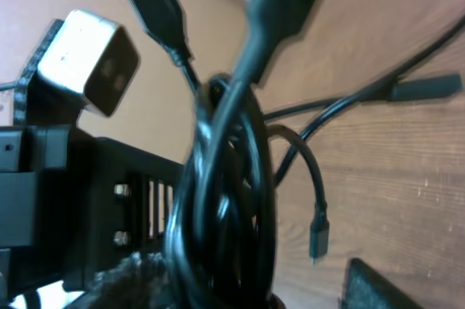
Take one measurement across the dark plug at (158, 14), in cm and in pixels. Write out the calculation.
Real size ≈ 1.4 cm
Endpoints: (142, 23), (179, 5)
Apparent size = sqrt((179 - 142)^2 + (23 - 5)^2) = 41 px
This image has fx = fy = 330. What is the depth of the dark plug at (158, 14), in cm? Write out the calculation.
Distance from the camera = focal length * real size / apparent size = 330 * 1.4 / 41 = 11.3 cm
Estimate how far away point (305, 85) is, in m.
0.60
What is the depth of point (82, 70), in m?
0.15
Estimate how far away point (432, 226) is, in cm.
28.5
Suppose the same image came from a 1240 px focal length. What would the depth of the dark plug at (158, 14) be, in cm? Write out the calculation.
Distance from the camera = focal length * real size / apparent size = 1240 * 1.4 / 41 = 42.3 cm
